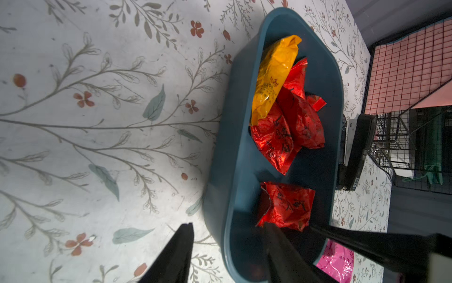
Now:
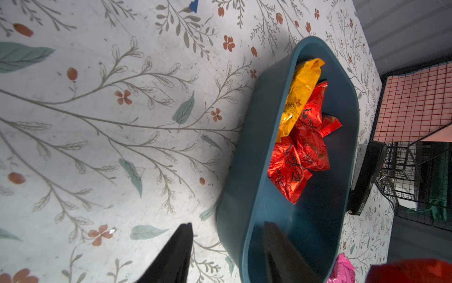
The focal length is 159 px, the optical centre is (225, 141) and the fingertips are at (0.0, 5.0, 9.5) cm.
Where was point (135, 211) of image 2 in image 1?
[115, 216]
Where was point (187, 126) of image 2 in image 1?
[160, 122]
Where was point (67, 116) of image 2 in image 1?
[22, 127]
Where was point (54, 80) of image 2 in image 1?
[1, 90]
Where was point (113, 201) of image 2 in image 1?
[88, 208]
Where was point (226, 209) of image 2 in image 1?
[210, 200]
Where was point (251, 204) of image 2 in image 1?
[230, 193]
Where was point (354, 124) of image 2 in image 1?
[339, 100]
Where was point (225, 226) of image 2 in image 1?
[211, 217]
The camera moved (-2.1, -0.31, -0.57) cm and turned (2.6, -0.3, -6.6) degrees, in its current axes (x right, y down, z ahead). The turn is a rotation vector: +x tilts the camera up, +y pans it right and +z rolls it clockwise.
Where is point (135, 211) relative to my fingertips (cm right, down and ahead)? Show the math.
In image 1: (115, 216)
Lens distortion: small
Corrected for the turn = (115, 216) rotated by (-2.6, 0.3, 6.6) degrees = (106, 211)
Disparity in x = 106 - 135 = -29 px
Pixels from centre = 106 - 225 = -119 px
Depth = (focal length * move right - pixels from centre * move ahead) / disparity = (159 * (-2.1) - (-119) * (-0.57)) / (-29) = (-333.9 - 67.83) / (-29) = -401.73 / (-29) = 13.9 cm
Right of the camera: about -7.9 cm
Down from the camera: about 5.8 cm
From the fingertips = (right, down, depth) - fingertips = (-7.9, 5.8, 13.9) - (0.0, 5.0, 9.5) = (-7.9, 0.8, 4.4) cm
Between the fingers? no
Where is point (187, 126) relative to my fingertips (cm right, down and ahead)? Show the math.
In image 1: (160, 122)
Lens distortion: small
Corrected for the turn = (160, 122) rotated by (-2.6, 0.3, 6.6) degrees = (163, 122)
Disparity in x = 163 - 187 = -24 px
Pixels from centre = 163 - 225 = -62 px
Depth = (focal length * move right - pixels from centre * move ahead) / disparity = (159 * (-2.1) - (-62) * (-0.57)) / (-24) = (-333.9 - 35.34) / (-24) = -369.24 / (-24) = 15.4 cm
Right of the camera: about -3.7 cm
Down from the camera: about -1.3 cm
From the fingertips = (right, down, depth) - fingertips = (-3.7, -1.3, 15.4) - (0.0, 5.0, 9.5) = (-3.7, -6.3, 5.9) cm
Between the fingers? no
